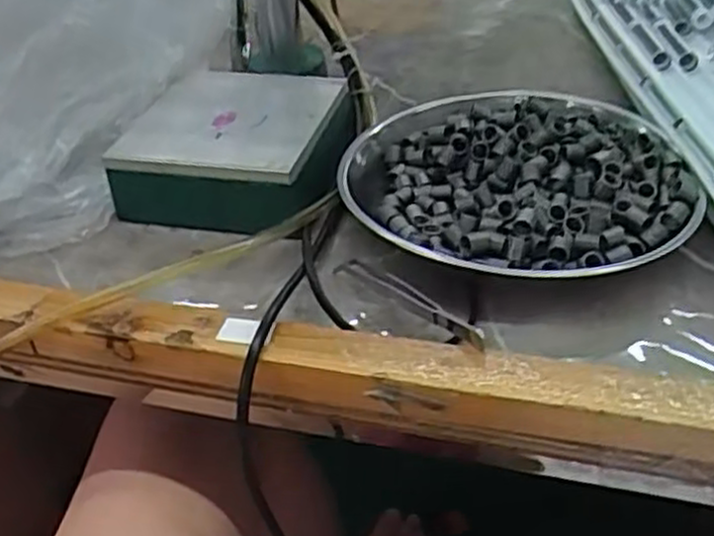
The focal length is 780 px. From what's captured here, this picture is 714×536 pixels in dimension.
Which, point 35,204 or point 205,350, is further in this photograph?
point 35,204

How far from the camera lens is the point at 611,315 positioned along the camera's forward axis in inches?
15.78

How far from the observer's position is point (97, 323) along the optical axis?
0.399 meters

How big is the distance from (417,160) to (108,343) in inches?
8.77

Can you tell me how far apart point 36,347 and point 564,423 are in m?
0.270

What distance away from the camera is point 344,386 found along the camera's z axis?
0.358 metres

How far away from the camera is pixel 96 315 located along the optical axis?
40.0 cm

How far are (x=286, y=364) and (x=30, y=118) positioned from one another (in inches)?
9.70

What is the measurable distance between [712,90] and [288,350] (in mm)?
351

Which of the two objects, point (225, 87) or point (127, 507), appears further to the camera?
point (225, 87)

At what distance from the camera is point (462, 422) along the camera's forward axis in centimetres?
35.1

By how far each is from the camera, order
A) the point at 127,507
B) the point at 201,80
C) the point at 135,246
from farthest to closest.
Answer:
the point at 201,80
the point at 135,246
the point at 127,507

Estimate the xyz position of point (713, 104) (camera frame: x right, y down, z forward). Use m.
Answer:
(0.240, -0.110, 0.521)

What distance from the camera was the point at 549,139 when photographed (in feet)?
1.530

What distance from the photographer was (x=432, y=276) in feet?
1.328

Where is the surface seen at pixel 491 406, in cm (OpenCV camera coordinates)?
(5.9, 6.1, 33.9)

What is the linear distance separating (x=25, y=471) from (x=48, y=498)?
0.040 metres

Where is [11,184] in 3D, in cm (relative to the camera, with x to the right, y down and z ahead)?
(-21.4, -5.2, 48.9)

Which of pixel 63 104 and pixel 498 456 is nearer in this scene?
pixel 498 456

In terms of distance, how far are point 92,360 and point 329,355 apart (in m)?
0.133

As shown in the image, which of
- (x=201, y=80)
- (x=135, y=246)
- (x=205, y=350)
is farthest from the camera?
(x=201, y=80)

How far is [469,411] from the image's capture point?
0.345 metres

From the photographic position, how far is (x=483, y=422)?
13.65 inches
